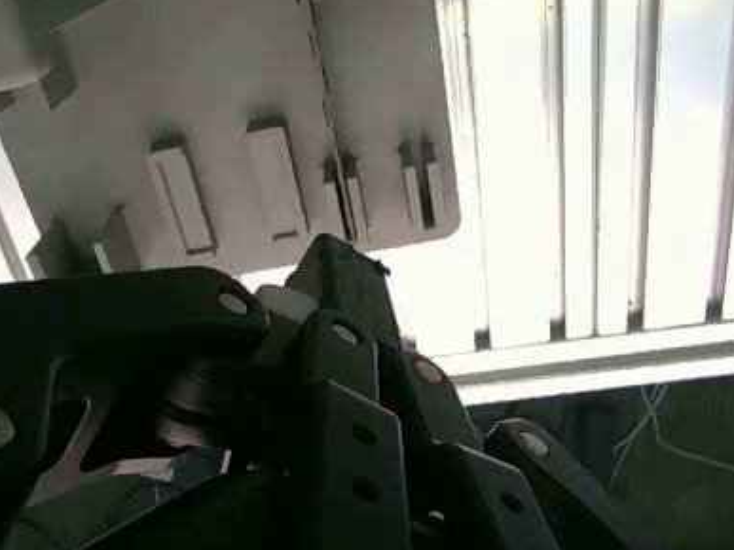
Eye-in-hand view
<question>I need to know which is nearer the camera, the spot at pixel (x=194, y=509) or the spot at pixel (x=317, y=116).</question>
<answer>spot at pixel (x=194, y=509)</answer>
<question>Camera-to-spot at pixel (x=124, y=547) range (cm)? Leave out the unit.</question>
<answer>7</answer>
<question>Of the spot at pixel (x=374, y=492) and the spot at pixel (x=330, y=289), which has the smaller depth?</question>
<answer>spot at pixel (x=374, y=492)</answer>
<question>Say whether the spot at pixel (x=433, y=275) is located less than 30 cm from the camera that shot this.</question>
<answer>No.</answer>
